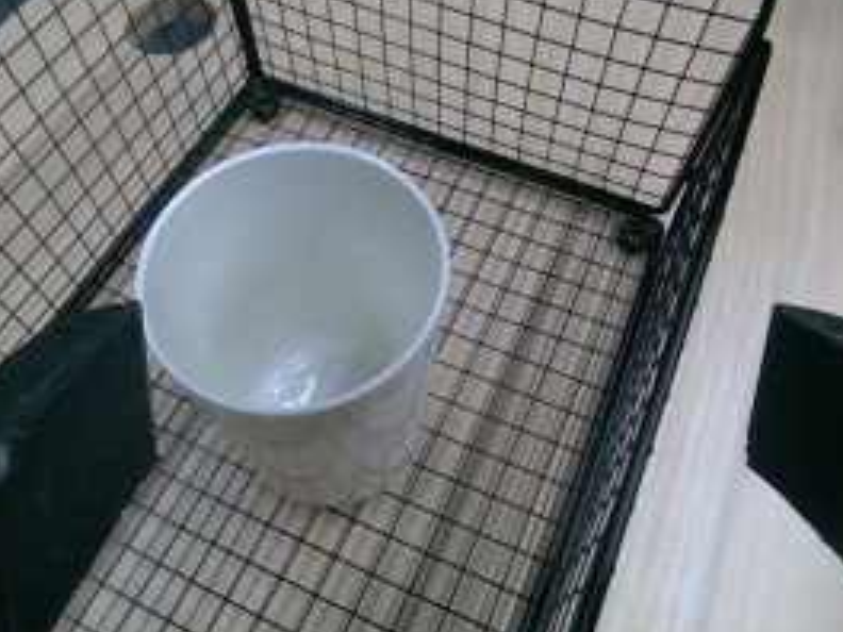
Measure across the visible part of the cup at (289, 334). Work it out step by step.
Real span ~ 7.0 cm
Opposite edges: (208, 411), (429, 203)
Span in pixels = sqrt((429 - 208)**2 + (411 - 203)**2) = 303 px
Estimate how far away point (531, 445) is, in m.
0.247
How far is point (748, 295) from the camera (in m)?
0.279
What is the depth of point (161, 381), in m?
0.262
